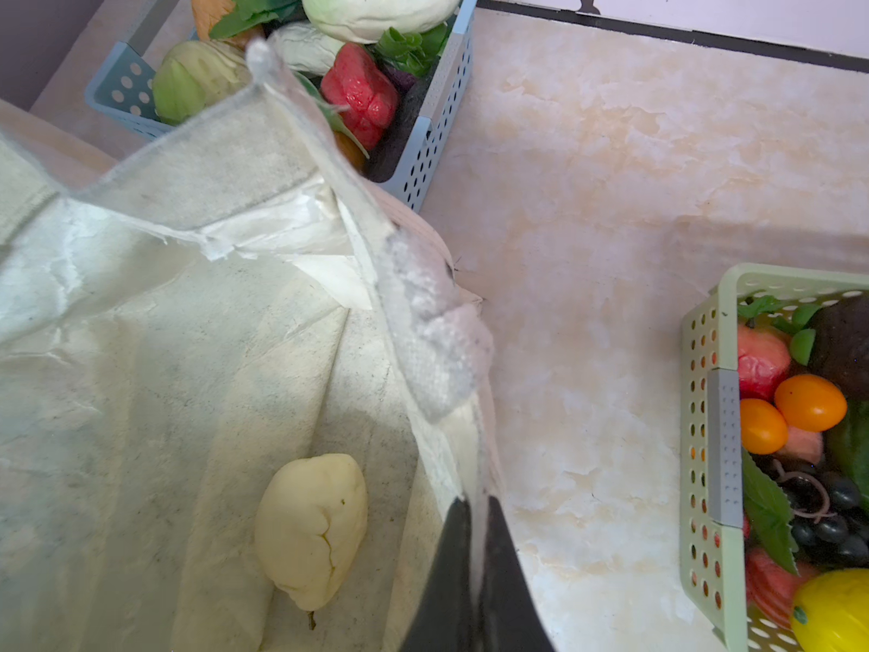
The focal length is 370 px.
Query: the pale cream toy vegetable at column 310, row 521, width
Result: The width of the pale cream toy vegetable at column 310, row 521 is 7.0 centimeters.
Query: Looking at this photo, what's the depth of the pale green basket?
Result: The photo places the pale green basket at a depth of 21.6 centimeters.
